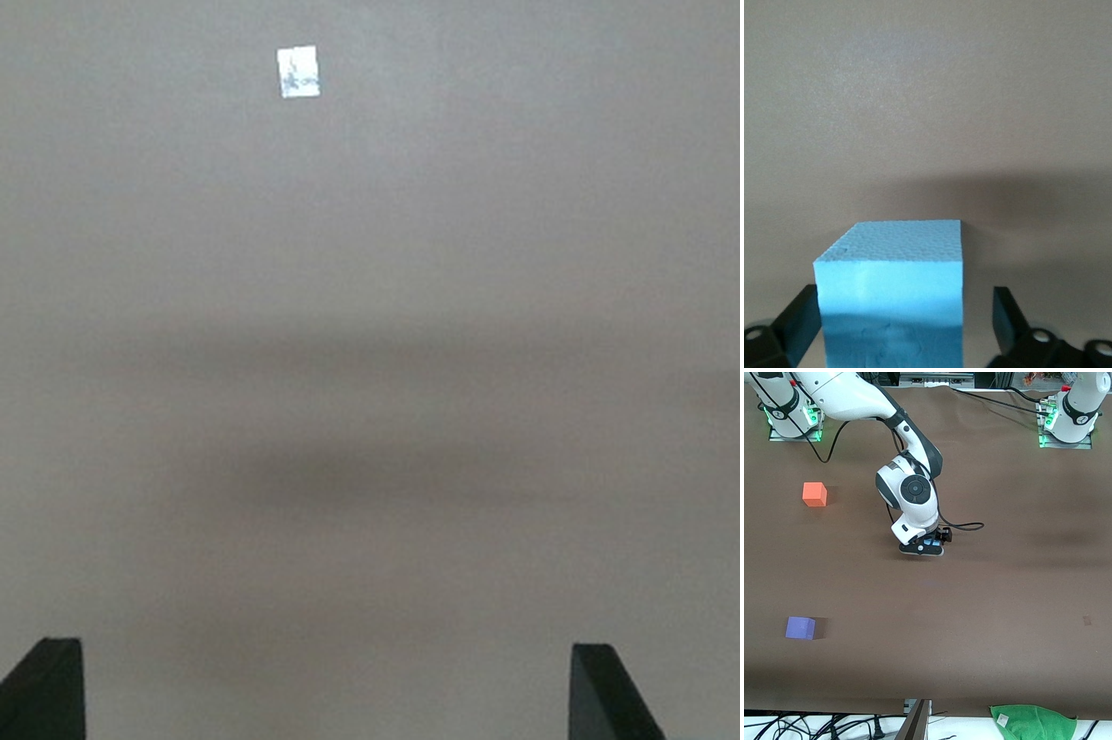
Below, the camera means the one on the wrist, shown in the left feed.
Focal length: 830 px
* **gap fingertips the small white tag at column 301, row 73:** 17 inches
